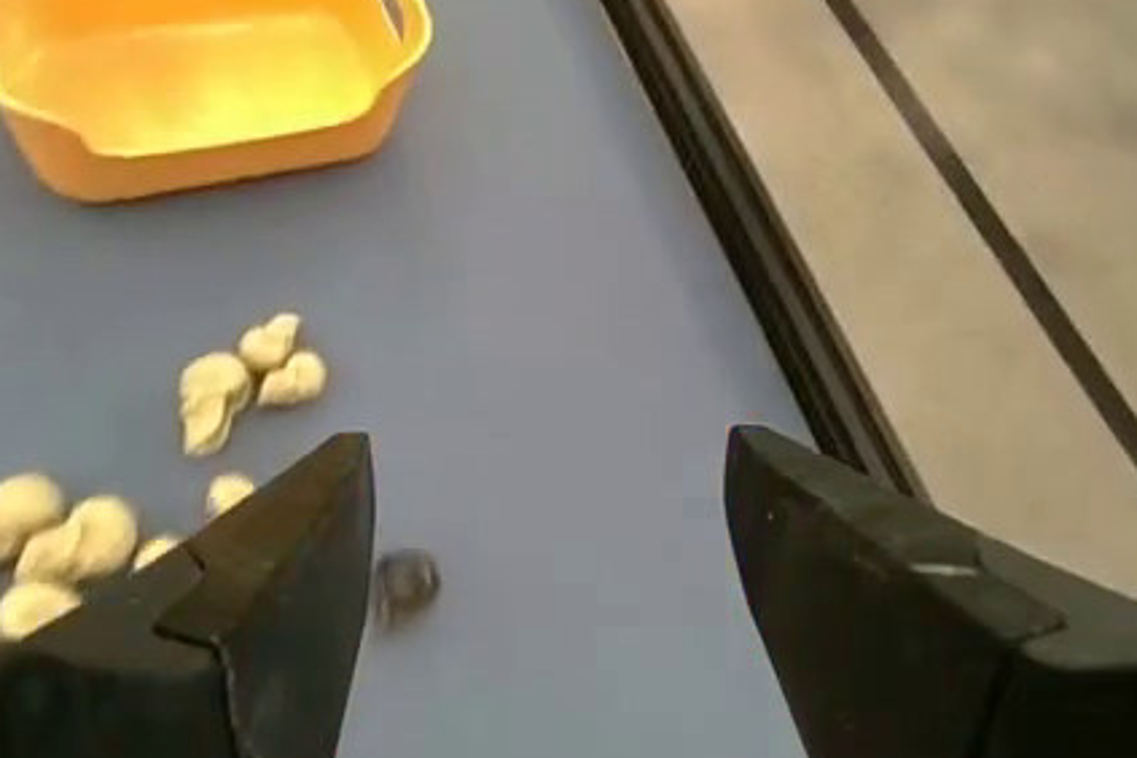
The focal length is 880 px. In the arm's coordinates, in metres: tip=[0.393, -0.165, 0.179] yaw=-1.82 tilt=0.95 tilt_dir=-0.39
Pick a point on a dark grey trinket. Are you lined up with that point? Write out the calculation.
Dark grey trinket: at (404, 579)
Going straight down, the gripper lands at: (382, 721)
Gap right in the picture ≈ 0.003 m
Gap up in the picture ≈ 0.039 m
Picture right, in the arm's axes = (cos(yaw), sin(yaw)) = (cos(-1.82), sin(-1.82)) = (-0.247, -0.969)
Picture up, in the arm's axes = (-sin(yaw), cos(yaw)) = (0.969, -0.247)
Move = gap right × picture right + gap up × picture up = 0.003 × (-0.247, -0.969) + 0.039 × (0.969, -0.247) = (0.037, -0.013) m
Target = tip + move = (0.393, -0.165) + (0.037, -0.013) = (0.430, -0.178) m
Length of the move = √(0.037² + (-0.013)²) = 0.039 m
Lined up (within 0.02 m)? 0.039 ≥ 0.02, so no
